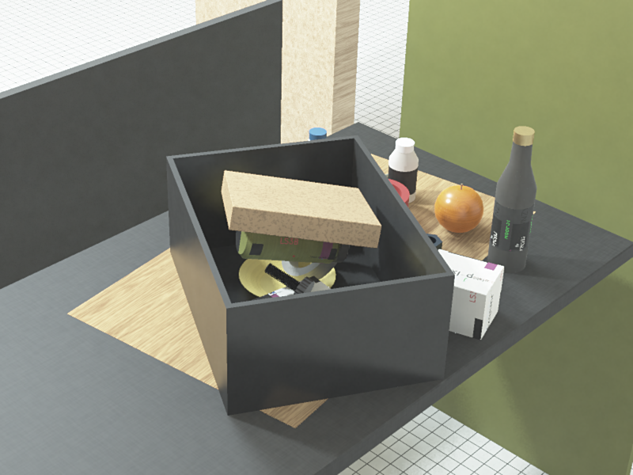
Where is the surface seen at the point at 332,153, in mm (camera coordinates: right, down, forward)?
(25, -130, 1843)

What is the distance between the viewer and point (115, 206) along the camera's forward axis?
2.184 meters

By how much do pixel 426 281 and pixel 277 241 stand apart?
239 millimetres

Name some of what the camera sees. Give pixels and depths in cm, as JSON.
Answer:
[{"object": "bolt", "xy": [289, 281], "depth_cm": 161.6}]

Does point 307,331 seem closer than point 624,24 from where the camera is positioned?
Yes

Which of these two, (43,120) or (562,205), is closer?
(43,120)

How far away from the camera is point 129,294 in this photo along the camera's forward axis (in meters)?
1.761

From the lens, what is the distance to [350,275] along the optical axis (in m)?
1.816

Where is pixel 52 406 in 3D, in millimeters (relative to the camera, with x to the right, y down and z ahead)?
(-342, 219, 1545)

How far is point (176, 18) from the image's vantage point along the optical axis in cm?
453.5

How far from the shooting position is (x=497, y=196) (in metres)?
1.794

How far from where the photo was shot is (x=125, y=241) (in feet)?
6.190

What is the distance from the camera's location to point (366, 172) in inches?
70.88

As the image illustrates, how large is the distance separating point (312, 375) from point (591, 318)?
0.871 metres

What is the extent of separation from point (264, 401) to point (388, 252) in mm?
328

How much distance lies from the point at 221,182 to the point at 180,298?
0.624 ft

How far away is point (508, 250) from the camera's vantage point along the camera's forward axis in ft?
5.968

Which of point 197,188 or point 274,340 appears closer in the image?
point 274,340
